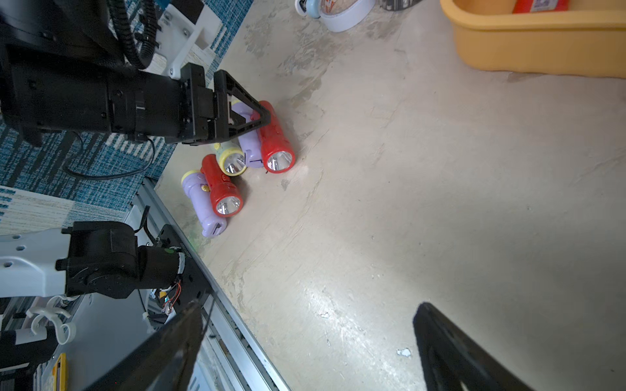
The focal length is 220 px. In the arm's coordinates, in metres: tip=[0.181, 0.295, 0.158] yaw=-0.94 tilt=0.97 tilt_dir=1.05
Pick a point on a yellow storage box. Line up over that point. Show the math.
Yellow storage box: pixel (494, 34)
Where the gripper would land: (389, 303)
Gap right in the image ≈ 0.121 m
Gap up in the image ≈ 0.190 m
Image right, in the arm's axes = (cos(yaw), sin(yaw)) = (cos(-0.94), sin(-0.94)) = (0.590, -0.808)
Image up, in the arm's axes = (-sin(yaw), cos(yaw)) = (0.808, 0.590)
Move = gap right × image right + gap up × image up = 0.121 × (0.590, -0.808) + 0.190 × (0.808, 0.590) = (0.225, 0.014) m
Goal = tip + move = (0.181, 0.295) + (0.225, 0.014) = (0.406, 0.309) m
Length of the move = √(0.225² + 0.014²) = 0.225 m
Lined up already (within 0.02 m)? 0.225 ≥ 0.02, so no
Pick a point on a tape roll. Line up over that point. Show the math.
Tape roll: pixel (346, 19)
Where the gripper would land: (389, 303)
Gap right in the image ≈ -0.010 m
Gap up in the image ≈ 0.366 m
Image right, in the arm's axes = (cos(yaw), sin(yaw)) = (cos(-0.94), sin(-0.94)) = (0.590, -0.808)
Image up, in the arm's axes = (-sin(yaw), cos(yaw)) = (0.808, 0.590)
Move = gap right × image right + gap up × image up = -0.010 × (0.590, -0.808) + 0.366 × (0.808, 0.590) = (0.290, 0.224) m
Goal = tip + move = (0.181, 0.295) + (0.290, 0.224) = (0.471, 0.519) m
Length of the move = √(0.290² + 0.224²) = 0.366 m
Lined up already (within 0.02 m)? 0.366 ≥ 0.02, so no
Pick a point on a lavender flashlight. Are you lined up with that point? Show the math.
Lavender flashlight: pixel (194, 183)
Where the gripper would land: (389, 303)
Gap right in the image ≈ -0.302 m
Gap up in the image ≈ 0.171 m
Image right, in the arm's axes = (cos(yaw), sin(yaw)) = (cos(-0.94), sin(-0.94)) = (0.590, -0.808)
Image up, in the arm's axes = (-sin(yaw), cos(yaw)) = (0.808, 0.590)
Move = gap right × image right + gap up × image up = -0.302 × (0.590, -0.808) + 0.171 × (0.808, 0.590) = (-0.040, 0.345) m
Goal = tip + move = (0.181, 0.295) + (-0.040, 0.345) = (0.141, 0.640) m
Length of the move = √((-0.040)² + 0.345²) = 0.347 m
Lined up (within 0.02 m)? 0.347 ≥ 0.02, so no
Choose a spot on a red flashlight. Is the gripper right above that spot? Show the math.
Red flashlight: pixel (227, 202)
Where the gripper would land: (389, 303)
Gap right in the image ≈ -0.219 m
Gap up in the image ≈ 0.126 m
Image right, in the arm's axes = (cos(yaw), sin(yaw)) = (cos(-0.94), sin(-0.94)) = (0.590, -0.808)
Image up, in the arm's axes = (-sin(yaw), cos(yaw)) = (0.808, 0.590)
Move = gap right × image right + gap up × image up = -0.219 × (0.590, -0.808) + 0.126 × (0.808, 0.590) = (-0.027, 0.251) m
Goal = tip + move = (0.181, 0.295) + (-0.027, 0.251) = (0.154, 0.546) m
Length of the move = √((-0.027)² + 0.251²) = 0.252 m
Lined up (within 0.02 m)? 0.252 ≥ 0.02, so no
